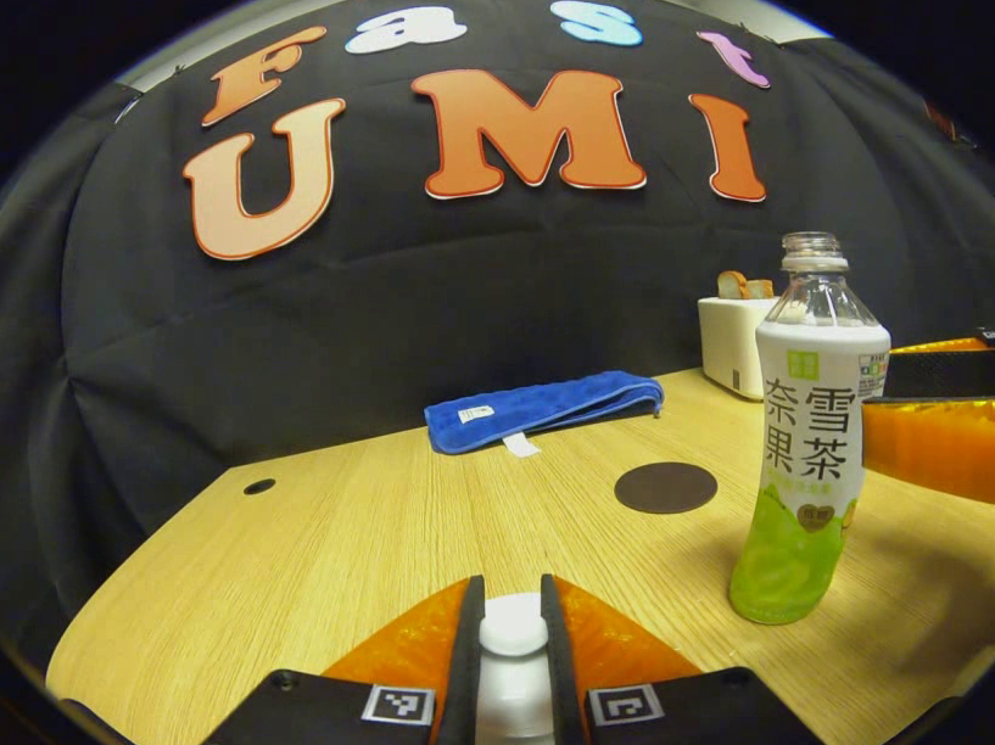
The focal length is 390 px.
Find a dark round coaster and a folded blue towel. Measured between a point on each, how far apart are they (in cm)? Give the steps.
Dark round coaster: at (665, 487), depth: about 34.2 cm
Folded blue towel: at (540, 407), depth: about 59.0 cm
Gap across the image: about 13.7 cm
Depth gap = 59.0 - 34.2 = 24.8 cm
Straight-line distance = sqrt(gap across the image^2 + depth gap^2) = sqrt(13.7^2 + 24.8^2) = 28.3 cm
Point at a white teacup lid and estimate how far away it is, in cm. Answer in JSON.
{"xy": [513, 695], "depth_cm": 8.2}
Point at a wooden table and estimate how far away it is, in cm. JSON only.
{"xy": [335, 549], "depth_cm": 33.2}
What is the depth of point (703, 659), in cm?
15.0
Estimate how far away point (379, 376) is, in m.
0.635
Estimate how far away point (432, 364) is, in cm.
64.0
